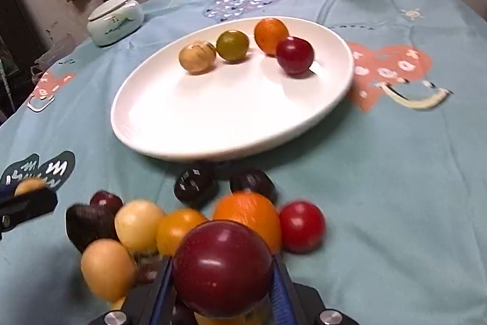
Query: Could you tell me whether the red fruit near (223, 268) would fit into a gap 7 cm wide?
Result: yes
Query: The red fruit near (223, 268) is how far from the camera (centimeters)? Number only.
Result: 9.7
